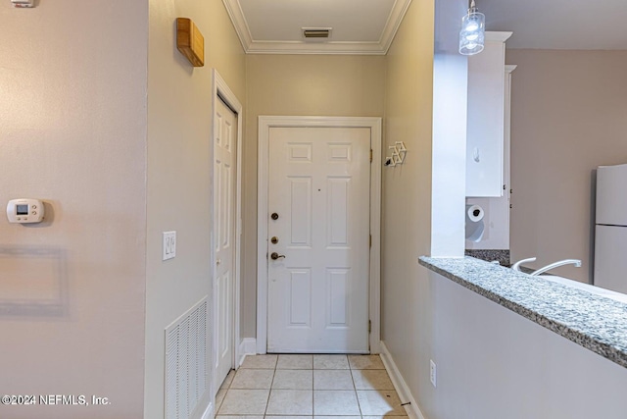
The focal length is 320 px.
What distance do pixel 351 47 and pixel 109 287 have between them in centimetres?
260

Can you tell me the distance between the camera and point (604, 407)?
27.7 inches

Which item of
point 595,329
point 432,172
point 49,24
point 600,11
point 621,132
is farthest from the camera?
point 621,132

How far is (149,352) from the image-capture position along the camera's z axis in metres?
1.23

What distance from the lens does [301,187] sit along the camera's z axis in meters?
2.93

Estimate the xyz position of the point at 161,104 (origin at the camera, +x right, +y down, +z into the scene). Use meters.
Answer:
(-0.62, -0.43, 1.31)

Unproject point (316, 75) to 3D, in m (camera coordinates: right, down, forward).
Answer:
(0.03, -1.21, 2.88)

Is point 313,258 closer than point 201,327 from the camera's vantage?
No

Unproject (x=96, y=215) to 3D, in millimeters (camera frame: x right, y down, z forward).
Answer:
(-832, 23, 1232)

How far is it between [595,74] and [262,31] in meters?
2.95

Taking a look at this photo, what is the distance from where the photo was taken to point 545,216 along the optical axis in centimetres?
284

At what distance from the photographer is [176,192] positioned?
1471mm

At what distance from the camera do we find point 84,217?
1.24m

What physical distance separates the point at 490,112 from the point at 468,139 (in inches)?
8.0

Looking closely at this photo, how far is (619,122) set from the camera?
286 centimetres

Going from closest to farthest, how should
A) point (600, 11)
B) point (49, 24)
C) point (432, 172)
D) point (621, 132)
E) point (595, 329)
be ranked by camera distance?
point (595, 329) < point (49, 24) < point (432, 172) < point (600, 11) < point (621, 132)

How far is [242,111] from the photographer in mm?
2824

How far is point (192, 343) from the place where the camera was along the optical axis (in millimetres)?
1660

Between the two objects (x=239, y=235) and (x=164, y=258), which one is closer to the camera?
(x=164, y=258)

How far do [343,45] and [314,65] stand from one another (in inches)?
11.6

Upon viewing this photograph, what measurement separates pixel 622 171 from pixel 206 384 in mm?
3393

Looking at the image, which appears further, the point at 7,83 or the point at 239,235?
the point at 239,235

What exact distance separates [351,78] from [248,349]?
2.61 metres
